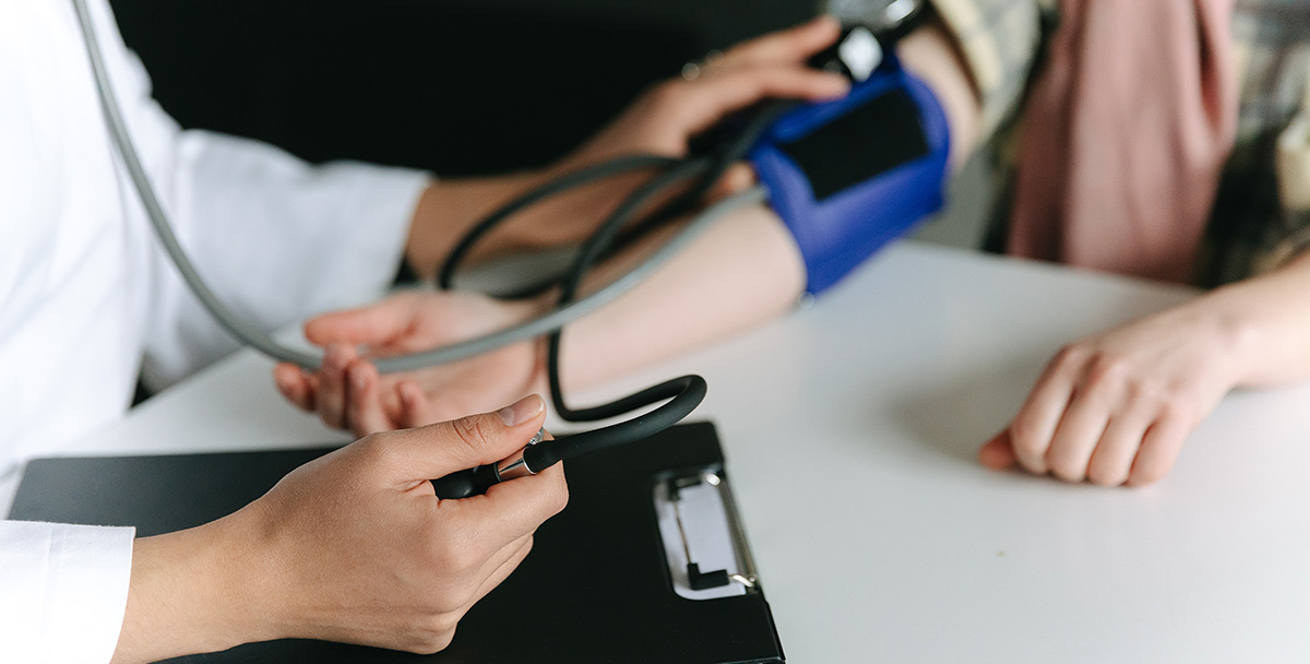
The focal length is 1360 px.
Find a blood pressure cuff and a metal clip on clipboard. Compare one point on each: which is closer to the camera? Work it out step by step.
Blood pressure cuff: pixel (854, 170), depth ≈ 89.7 cm
Metal clip on clipboard: pixel (703, 536), depth ≈ 67.1 cm
Depths: 67.1 < 89.7
Closer to the camera: metal clip on clipboard
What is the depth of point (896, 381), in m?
0.807
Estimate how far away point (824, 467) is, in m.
0.739
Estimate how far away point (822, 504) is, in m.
0.713
